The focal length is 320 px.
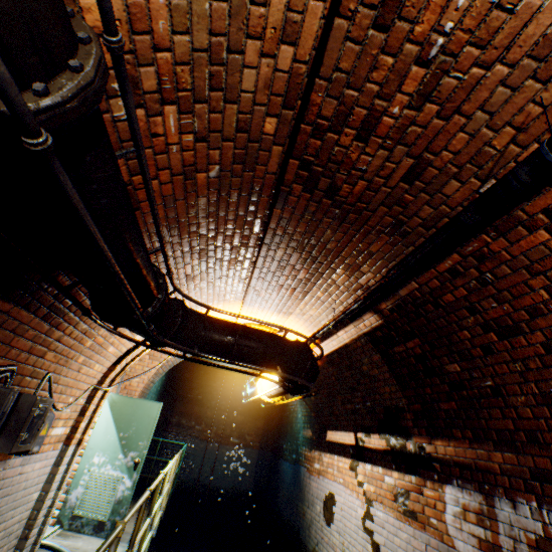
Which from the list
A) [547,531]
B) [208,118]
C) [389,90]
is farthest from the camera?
[547,531]

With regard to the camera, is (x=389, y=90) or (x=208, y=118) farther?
(x=208, y=118)

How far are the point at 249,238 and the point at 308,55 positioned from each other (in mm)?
2069

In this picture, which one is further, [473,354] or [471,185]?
[473,354]

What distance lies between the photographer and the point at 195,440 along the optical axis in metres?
12.3

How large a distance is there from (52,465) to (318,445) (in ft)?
17.8

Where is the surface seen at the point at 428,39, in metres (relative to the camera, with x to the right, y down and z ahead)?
(0.73, -1.13, 1.49)

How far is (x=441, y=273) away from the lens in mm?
2925

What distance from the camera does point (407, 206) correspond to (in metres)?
2.62

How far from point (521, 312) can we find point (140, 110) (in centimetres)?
306

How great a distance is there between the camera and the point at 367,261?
346 cm

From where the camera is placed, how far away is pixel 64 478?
4.49 m

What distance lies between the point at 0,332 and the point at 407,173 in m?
3.28

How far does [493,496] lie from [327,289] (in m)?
2.65

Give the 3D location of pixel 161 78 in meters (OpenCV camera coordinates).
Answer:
(-0.62, -1.08, 1.73)

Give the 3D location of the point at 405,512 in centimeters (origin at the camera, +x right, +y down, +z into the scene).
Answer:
(164, 297, 412)

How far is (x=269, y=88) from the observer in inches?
76.3

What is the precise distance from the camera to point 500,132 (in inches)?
73.2

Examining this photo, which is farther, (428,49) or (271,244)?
(271,244)

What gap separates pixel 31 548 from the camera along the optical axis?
4.17m

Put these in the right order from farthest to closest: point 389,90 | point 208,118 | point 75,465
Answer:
point 75,465 > point 208,118 > point 389,90

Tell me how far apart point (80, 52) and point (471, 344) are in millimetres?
3498

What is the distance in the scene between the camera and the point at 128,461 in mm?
5898
